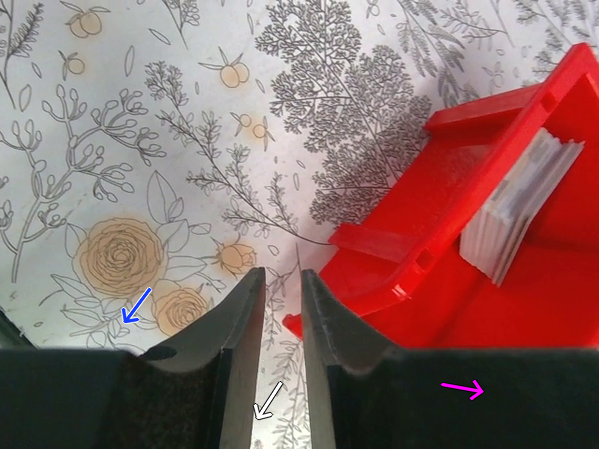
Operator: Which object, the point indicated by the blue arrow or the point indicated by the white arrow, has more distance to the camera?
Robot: The point indicated by the white arrow is deeper.
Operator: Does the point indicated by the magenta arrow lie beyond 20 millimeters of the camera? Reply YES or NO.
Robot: YES
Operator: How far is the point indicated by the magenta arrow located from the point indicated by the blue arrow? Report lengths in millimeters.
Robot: 192 millimeters
